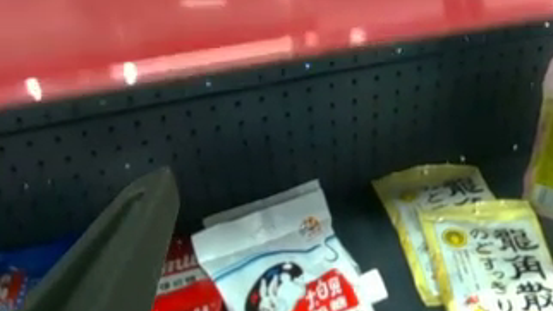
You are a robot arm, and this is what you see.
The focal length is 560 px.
Compute the depth difference, point <19, 184> minus point <107, 38>.
Just about 40 centimeters.

What's the camera's distance to point <392, 177>?
Roughly 68 centimeters.

Find the distance between point <531, 270> and the camera.
Depth: 54 centimeters.

Q: distance between point <452, 296> and point <19, 184>?
44 centimeters

